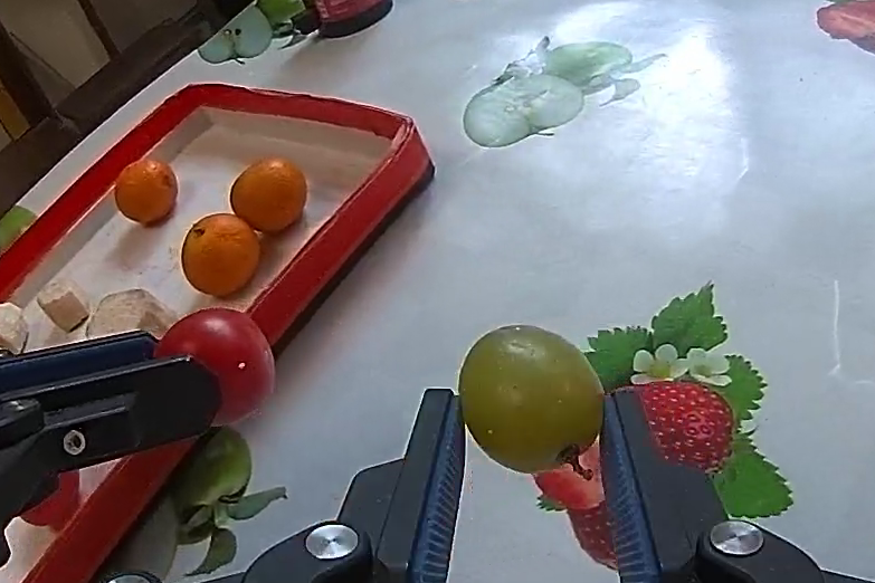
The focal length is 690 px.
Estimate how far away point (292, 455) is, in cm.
21.5
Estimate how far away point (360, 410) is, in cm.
22.2
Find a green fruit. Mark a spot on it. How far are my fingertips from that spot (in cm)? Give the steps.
Where the fingertips would meet: at (531, 422), depth ≈ 12.9 cm
Green fruit: at (530, 393), depth ≈ 11.4 cm
Forward = object depth − fingertip depth = 11.4 − 12.9 = -1.5 cm
Right of the fingertips ≈ 0.0 cm
Down from the fingertips ≈ -0.9 cm
Straight-line distance = √(forward² + right² + down²) = √((-1.5)² + 0.0² + (-0.9)²) = 1.7 cm
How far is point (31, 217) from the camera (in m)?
0.36
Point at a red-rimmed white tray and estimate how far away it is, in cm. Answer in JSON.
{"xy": [231, 126], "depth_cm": 38.4}
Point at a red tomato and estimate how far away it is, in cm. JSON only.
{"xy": [226, 343], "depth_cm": 15.0}
